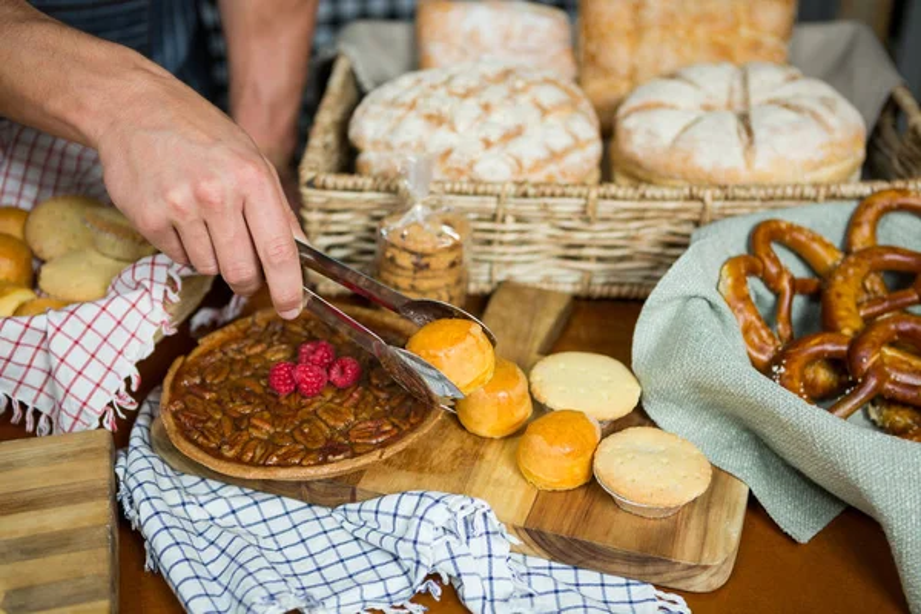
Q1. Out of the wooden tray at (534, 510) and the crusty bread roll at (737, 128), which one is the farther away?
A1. the crusty bread roll

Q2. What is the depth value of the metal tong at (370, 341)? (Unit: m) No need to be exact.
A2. 1.06 m

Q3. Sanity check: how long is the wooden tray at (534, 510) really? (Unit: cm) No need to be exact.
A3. 44 cm

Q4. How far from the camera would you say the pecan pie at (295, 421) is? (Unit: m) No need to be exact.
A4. 1.08 m

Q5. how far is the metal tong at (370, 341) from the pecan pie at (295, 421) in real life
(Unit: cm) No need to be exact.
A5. 9 cm

